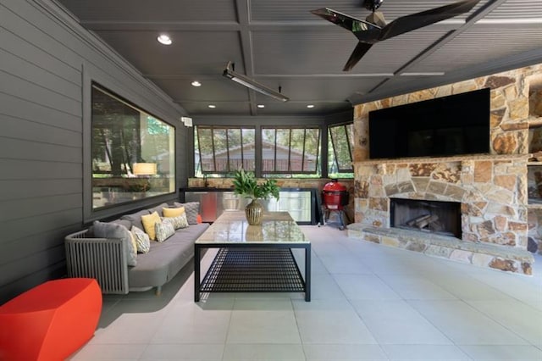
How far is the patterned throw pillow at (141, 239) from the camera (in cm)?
272.7
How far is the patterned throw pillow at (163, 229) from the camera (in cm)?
328.4
